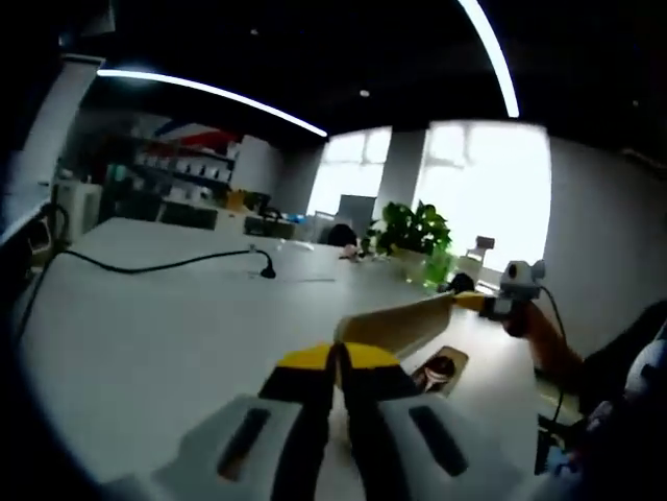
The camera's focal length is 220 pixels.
what's the gap in depth from the cutlery case at <400, 326> to the small wooden tray at <443, 368>
No need to be exact. Say it as you would aloud.
Two inches.

From the camera, how far is the spot at <227, 266>? No need to be exact. Say it as you would aloud.
Nineteen inches.

depth check: the spot at <320, 289> beyond the spot at <525, 248>? Write 1 for yes and 0 for no.
0

How far does the spot at <342, 100> lie from the point of view of this shot? No need to be exact. Say it as you would aloud.
One hundred seventeen inches.

Distance of the spot at <258, 364> from camera < 20 inches? Write 1 for yes and 0 for no.
1

